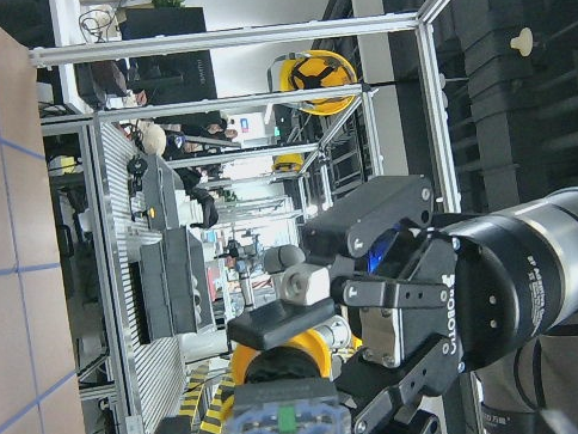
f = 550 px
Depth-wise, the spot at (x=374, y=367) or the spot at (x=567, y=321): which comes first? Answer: The spot at (x=374, y=367) sits closer.
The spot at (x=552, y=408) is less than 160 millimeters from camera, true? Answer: nope
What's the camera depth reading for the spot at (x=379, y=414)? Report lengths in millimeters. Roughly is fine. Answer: The camera is 232 millimeters from the spot at (x=379, y=414).
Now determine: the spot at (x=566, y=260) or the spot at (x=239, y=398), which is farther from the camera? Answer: the spot at (x=566, y=260)
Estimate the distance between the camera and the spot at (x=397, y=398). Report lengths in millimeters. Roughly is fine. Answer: I'd estimate 234 millimeters.
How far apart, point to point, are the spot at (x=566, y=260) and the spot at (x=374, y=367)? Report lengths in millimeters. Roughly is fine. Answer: Around 125 millimeters, point to point.
